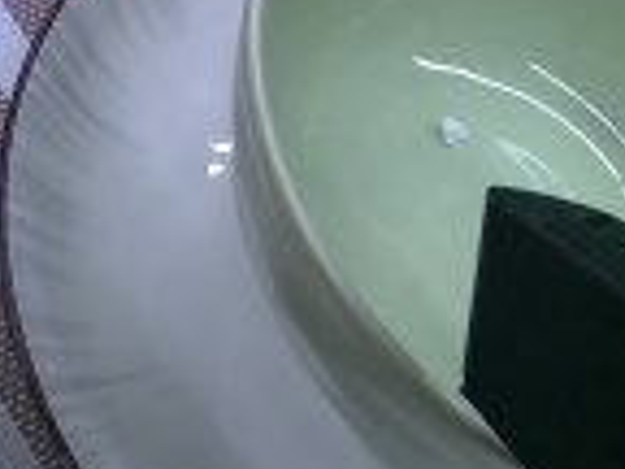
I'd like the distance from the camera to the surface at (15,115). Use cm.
Its depth is about 15.8 cm.
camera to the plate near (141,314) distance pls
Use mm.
Somewhere near 178 mm.
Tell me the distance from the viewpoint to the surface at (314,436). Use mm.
The surface at (314,436) sits about 183 mm away.
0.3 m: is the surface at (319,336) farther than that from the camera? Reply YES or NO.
NO
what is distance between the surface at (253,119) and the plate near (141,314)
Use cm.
Roughly 6.4 cm in a straight line.
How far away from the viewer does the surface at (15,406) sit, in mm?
Maybe 173 mm.
